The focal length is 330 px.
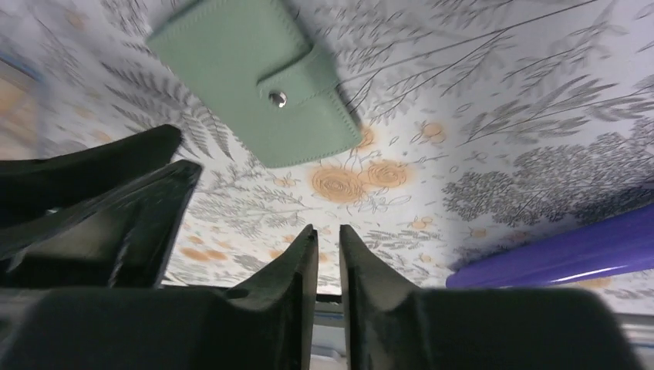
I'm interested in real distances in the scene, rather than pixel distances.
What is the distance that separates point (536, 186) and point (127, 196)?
23.8 cm

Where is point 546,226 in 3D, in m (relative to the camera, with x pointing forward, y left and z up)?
(0.242, -0.158, -0.027)

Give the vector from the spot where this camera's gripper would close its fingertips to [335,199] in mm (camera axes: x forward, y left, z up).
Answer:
(122, -5, 10)

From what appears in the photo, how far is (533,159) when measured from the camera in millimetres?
195

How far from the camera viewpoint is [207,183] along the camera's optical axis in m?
0.29

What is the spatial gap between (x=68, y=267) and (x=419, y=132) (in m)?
0.20

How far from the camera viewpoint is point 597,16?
0.13 meters

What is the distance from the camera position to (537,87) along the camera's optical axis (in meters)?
0.16

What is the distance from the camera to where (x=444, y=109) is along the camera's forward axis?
0.590 ft

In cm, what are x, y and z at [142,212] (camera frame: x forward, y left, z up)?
(17.4, 9.8, -1.2)

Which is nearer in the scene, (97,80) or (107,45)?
(107,45)

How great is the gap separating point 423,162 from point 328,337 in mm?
581

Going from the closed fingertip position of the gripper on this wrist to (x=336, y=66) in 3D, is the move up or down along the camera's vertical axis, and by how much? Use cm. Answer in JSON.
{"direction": "up", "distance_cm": 8.2}

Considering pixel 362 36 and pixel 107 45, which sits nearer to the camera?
pixel 362 36

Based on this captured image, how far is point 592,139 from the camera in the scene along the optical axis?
175 mm

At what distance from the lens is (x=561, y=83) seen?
0.15m

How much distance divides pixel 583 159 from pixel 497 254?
0.12 metres

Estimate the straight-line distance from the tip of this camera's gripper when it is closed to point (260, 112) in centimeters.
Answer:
8.3

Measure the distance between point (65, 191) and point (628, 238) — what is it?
334 mm

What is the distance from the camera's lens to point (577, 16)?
13.1 centimetres

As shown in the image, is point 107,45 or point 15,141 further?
point 15,141

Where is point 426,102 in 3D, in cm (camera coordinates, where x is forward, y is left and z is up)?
(17.9, -5.2, 4.6)

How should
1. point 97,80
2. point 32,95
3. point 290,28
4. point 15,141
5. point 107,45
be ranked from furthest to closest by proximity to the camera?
1. point 15,141
2. point 32,95
3. point 97,80
4. point 107,45
5. point 290,28

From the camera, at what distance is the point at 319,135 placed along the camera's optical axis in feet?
0.64

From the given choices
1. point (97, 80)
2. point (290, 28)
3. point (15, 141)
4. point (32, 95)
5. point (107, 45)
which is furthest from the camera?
point (15, 141)

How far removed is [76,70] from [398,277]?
24.4 cm

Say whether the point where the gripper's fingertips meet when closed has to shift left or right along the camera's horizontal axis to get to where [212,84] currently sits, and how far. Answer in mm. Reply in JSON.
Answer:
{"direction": "left", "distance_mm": 62}
